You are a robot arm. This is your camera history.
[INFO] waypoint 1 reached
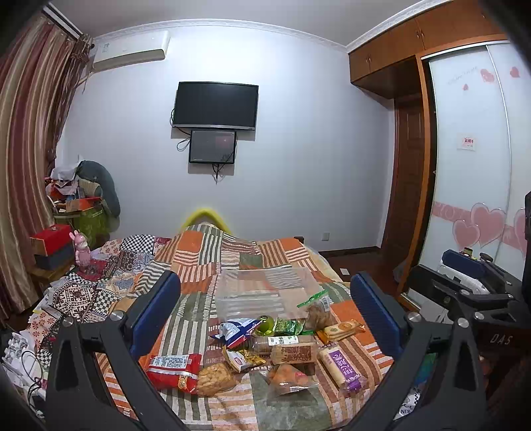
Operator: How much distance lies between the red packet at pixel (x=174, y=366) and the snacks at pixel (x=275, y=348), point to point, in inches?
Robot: 7.4 inches
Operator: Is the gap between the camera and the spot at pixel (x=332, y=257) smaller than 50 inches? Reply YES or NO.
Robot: NO
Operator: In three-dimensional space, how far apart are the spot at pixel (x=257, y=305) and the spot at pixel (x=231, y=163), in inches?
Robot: 55.2 inches
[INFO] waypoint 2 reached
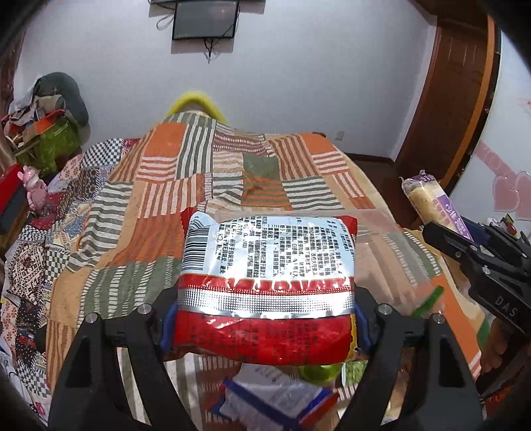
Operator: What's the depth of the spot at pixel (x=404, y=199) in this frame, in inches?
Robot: 62.0 inches
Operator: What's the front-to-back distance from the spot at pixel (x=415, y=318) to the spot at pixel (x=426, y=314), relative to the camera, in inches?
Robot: 3.5 inches
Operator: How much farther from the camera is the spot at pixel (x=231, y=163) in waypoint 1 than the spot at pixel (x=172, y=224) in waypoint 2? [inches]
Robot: 52.3 inches
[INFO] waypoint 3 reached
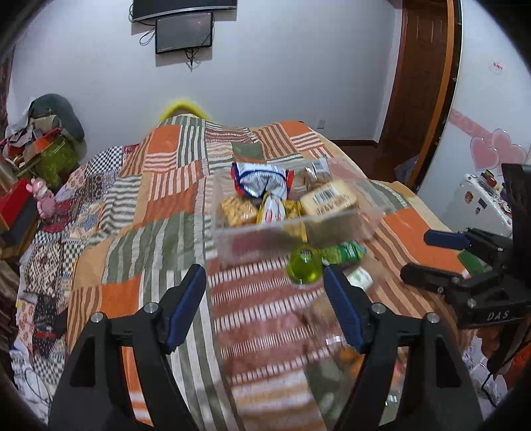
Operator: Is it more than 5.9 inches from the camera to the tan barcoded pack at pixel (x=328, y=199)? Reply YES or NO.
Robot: YES
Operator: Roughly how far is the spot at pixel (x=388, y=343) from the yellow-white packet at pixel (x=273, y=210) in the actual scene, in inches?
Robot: 8.9 inches
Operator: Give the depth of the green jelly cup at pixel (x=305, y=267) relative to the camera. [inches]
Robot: 9.6 inches
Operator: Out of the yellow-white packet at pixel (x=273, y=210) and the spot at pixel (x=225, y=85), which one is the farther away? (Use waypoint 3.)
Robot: The spot at pixel (x=225, y=85)
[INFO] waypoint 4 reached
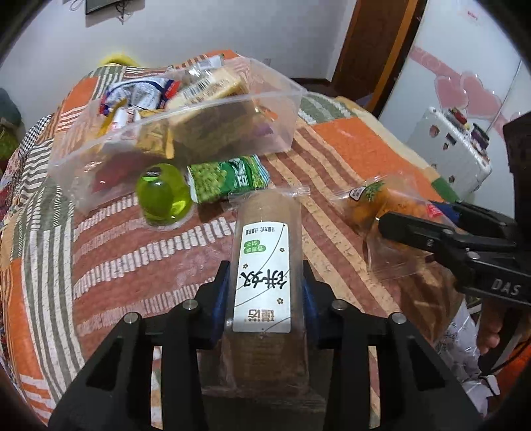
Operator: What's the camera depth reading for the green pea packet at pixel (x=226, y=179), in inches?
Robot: 6.1 inches
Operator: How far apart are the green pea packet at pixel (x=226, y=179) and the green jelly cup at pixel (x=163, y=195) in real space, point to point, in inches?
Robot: 2.0 inches
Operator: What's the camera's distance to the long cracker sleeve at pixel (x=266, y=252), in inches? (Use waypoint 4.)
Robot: 3.9 inches
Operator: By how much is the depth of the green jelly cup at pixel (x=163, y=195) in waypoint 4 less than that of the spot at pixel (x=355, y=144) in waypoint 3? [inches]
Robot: 77.9 inches
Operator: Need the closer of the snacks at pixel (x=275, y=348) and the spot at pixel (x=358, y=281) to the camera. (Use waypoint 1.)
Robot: The spot at pixel (x=358, y=281)
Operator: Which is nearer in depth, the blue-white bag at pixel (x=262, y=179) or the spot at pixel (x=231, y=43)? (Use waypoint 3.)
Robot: The blue-white bag at pixel (x=262, y=179)
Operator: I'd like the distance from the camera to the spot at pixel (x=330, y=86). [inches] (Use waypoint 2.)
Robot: 53.2 inches
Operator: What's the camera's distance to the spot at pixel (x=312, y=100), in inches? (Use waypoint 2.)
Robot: 56.0 inches
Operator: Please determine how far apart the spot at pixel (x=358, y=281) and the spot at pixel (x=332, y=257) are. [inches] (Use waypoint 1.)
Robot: 90.0 inches
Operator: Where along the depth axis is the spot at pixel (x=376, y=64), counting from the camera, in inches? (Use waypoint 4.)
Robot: 51.1 inches
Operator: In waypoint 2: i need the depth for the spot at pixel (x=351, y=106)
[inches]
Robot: 59.6 inches
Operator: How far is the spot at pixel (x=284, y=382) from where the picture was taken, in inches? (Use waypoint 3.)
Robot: 6.2 inches
